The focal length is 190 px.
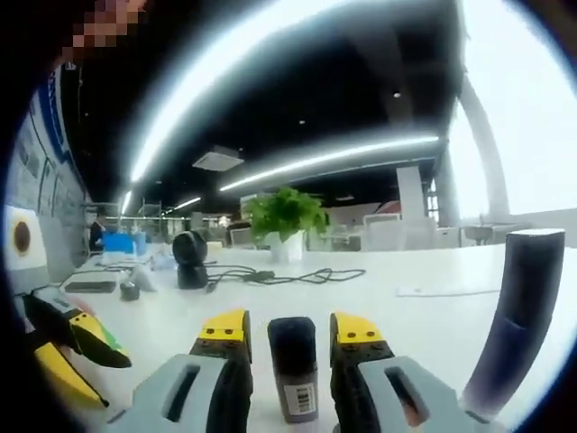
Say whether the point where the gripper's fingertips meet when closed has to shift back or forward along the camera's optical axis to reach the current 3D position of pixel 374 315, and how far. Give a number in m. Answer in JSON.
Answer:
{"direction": "forward", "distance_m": 0.109}

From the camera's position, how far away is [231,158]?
3555mm

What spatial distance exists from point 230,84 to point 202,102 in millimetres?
526

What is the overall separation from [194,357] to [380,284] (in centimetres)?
39.9

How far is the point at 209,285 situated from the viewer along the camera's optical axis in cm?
42.7

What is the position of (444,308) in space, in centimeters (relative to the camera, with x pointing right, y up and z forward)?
(21.6, -12.9, 19.8)

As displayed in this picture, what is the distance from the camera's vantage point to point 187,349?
15.4cm

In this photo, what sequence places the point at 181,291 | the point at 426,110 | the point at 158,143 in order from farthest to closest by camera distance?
the point at 158,143
the point at 426,110
the point at 181,291

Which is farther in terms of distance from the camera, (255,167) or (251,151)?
(255,167)

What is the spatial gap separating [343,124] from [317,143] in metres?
0.73

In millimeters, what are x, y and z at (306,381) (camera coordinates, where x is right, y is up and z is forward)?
(5, -85, 75)

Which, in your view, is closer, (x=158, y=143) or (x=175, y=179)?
(x=158, y=143)

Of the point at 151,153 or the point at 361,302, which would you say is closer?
the point at 361,302

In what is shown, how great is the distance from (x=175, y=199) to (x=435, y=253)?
6101mm

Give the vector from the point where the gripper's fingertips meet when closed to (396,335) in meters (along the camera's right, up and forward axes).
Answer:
(0.104, -0.077, 0.045)

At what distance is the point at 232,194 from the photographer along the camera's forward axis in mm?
4926

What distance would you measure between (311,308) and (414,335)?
0.17 meters

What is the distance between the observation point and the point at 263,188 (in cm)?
486.8

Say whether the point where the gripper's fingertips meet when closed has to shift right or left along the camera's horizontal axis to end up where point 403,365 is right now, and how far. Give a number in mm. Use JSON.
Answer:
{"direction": "right", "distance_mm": 28}

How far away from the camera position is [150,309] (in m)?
0.23

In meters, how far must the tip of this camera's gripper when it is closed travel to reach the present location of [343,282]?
0.32

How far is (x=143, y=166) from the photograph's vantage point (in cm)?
324.6

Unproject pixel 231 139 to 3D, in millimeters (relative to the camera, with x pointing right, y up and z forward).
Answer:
(-1202, 1497, 3110)

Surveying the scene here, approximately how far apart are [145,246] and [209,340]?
1.38 metres

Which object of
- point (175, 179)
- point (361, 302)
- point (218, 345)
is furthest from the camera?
point (175, 179)

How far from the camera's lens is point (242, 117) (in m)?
2.58

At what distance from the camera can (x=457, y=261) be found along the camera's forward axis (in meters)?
0.43
